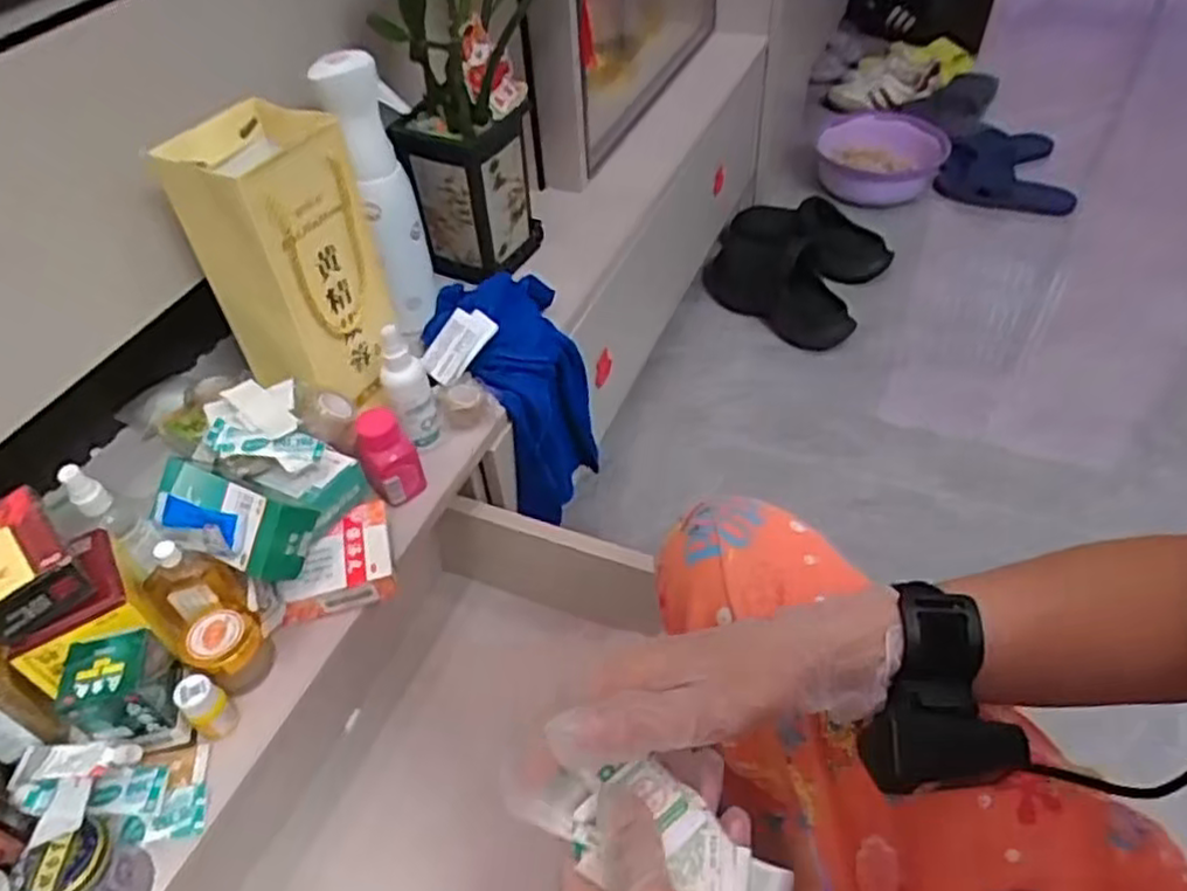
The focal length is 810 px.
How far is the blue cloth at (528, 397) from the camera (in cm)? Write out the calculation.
Edge pixels: (445, 285), (568, 503)
Real size ≈ 27.2 cm
Size in pixels = √((568 − 445)² + (503 − 285)²) = 250 px
Depth = focal length × real size ÷ size in pixels = 810 × 27.2 ÷ 250 = 88.1 cm
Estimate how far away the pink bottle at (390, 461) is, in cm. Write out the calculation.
Edge pixels: (364, 409), (410, 500)
Real size ≈ 8.8 cm
Size in pixels = √((410 − 364)² + (500 − 409)²) = 102 px
Depth = focal length × real size ÷ size in pixels = 810 × 8.8 ÷ 102 = 69.9 cm
